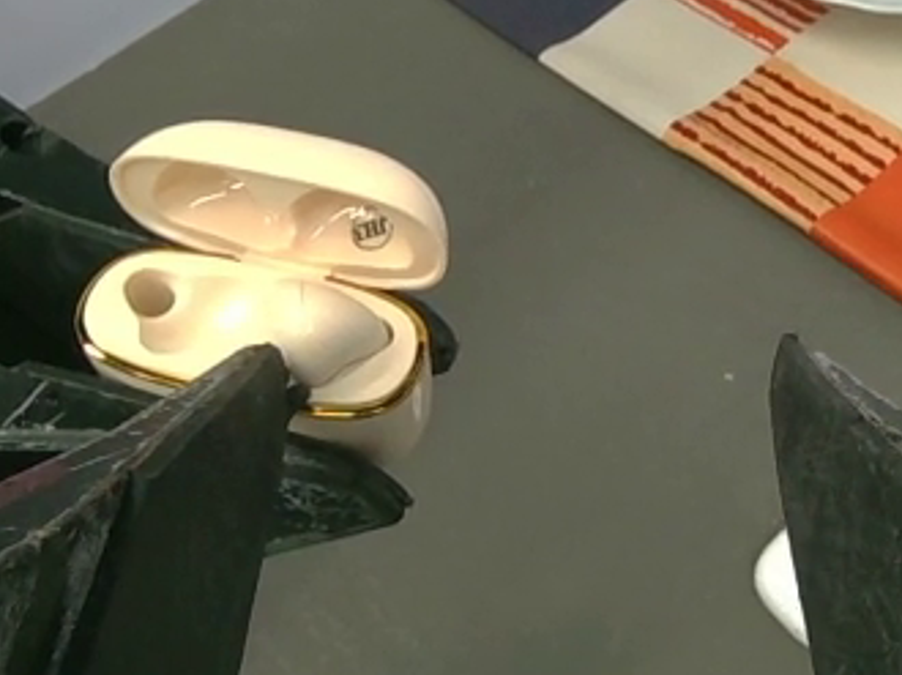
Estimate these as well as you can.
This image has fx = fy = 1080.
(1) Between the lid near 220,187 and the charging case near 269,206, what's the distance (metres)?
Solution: approx. 0.008 m
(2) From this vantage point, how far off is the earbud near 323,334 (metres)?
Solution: approx. 0.155 m
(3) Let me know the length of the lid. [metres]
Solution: approx. 0.051 m
